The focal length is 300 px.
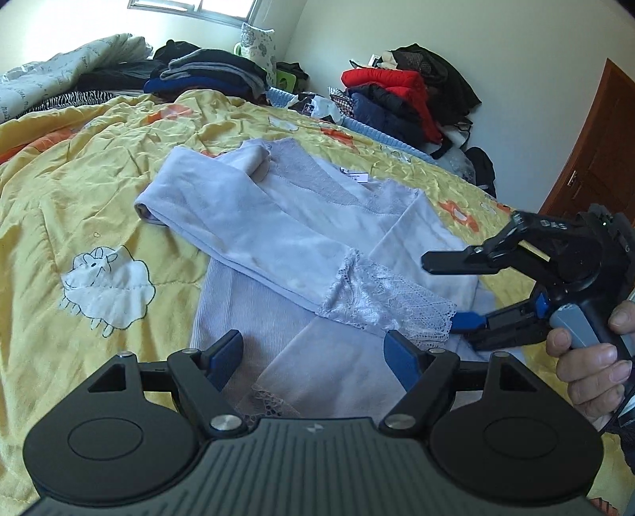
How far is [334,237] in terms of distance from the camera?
276mm

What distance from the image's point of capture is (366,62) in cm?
206.4

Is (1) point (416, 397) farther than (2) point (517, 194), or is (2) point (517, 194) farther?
(2) point (517, 194)

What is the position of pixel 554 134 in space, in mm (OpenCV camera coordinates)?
(1822, -988, 1532)

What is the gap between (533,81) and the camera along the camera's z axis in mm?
1452

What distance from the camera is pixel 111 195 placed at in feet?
0.685

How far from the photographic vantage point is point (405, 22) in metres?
1.752

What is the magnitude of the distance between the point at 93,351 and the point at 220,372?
0.242 feet

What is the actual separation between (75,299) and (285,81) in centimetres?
249.8

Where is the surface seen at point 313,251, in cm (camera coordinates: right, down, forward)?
(0.0, -1.1, 24.5)

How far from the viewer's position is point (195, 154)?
0.258 metres

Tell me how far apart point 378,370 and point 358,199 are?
237 mm

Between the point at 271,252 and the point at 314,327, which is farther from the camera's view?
the point at 271,252

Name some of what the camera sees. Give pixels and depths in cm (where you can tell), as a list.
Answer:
- brown door [595, 159]
- yellow bedspread [79, 199]: 19.1 cm
- grey quilt [60, 76]
- white lace cuff [389, 302]

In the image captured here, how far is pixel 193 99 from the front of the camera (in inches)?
18.08

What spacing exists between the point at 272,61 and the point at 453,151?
1.485 metres

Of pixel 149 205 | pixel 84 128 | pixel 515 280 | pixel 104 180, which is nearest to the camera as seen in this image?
pixel 149 205

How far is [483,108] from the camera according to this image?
176.8cm
